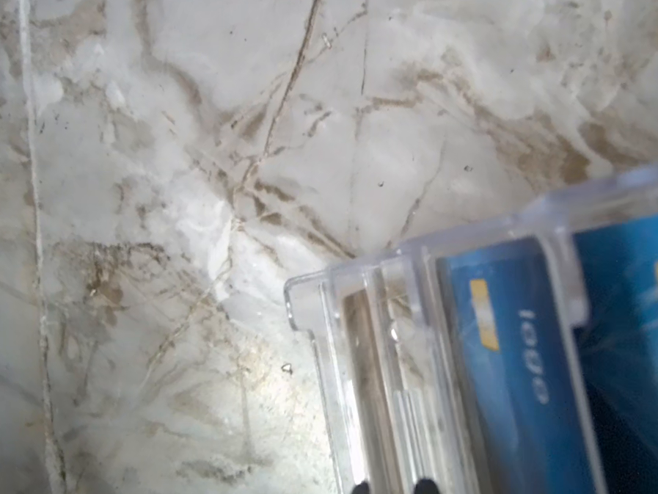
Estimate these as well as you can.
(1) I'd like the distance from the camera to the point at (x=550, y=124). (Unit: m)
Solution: approx. 0.138 meters
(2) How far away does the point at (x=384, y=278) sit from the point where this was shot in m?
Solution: approx. 0.160 meters
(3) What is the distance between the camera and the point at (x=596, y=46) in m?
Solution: approx. 0.132 meters
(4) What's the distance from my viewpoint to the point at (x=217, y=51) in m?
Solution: approx. 0.189 meters
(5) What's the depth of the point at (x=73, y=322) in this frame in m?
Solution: approx. 0.221 meters
